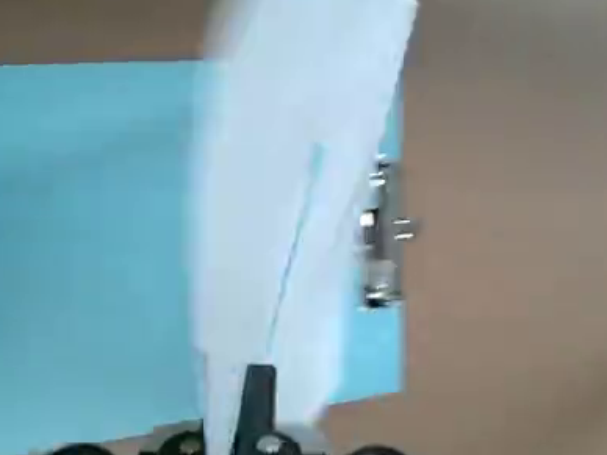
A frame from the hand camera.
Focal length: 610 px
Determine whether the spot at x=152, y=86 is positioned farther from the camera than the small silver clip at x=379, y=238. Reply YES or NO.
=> NO
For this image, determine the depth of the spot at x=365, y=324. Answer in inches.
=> About 15.6 inches from the camera.
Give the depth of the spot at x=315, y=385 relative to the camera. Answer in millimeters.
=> Depth: 392 millimeters.
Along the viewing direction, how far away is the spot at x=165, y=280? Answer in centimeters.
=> 35.3 centimeters or so.
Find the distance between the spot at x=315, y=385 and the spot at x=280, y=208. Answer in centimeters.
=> It comes to 23.0 centimeters.
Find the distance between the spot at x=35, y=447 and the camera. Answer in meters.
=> Roughly 0.350 meters.
